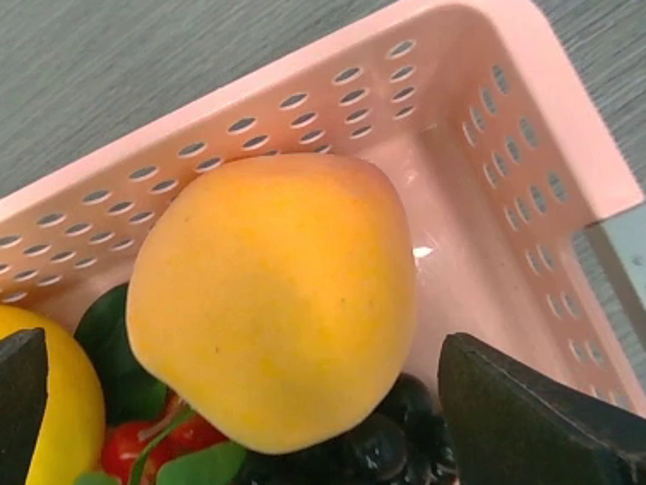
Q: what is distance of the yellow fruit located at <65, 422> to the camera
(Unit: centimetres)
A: 19.2 centimetres
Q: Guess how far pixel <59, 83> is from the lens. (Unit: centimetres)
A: 26.0 centimetres
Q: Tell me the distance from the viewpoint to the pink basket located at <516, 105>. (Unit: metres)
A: 0.166 metres
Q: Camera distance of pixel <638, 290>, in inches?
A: 5.9 inches
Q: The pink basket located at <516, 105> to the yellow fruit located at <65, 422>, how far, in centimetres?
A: 15.2 centimetres
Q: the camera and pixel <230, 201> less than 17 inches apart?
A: yes
